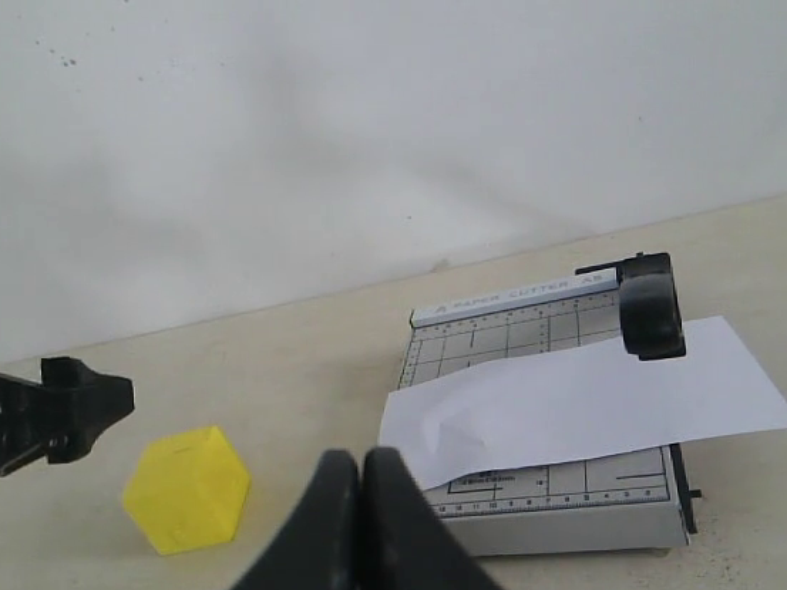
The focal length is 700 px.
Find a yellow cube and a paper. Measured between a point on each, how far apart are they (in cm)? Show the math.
Yellow cube: at (187, 489), depth ≈ 48.2 cm
Paper: at (588, 401), depth ≈ 42.5 cm
Offset in the image plane ≈ 26.5 cm
Depth offset = 48.2 - 42.5 = 5.7 cm
Total distance = √(offset in the image plane² + depth offset²) = √(26.5² + 5.7²) = 27.1 cm
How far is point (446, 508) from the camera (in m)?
0.398
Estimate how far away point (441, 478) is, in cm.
41.8
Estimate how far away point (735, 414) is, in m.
0.375
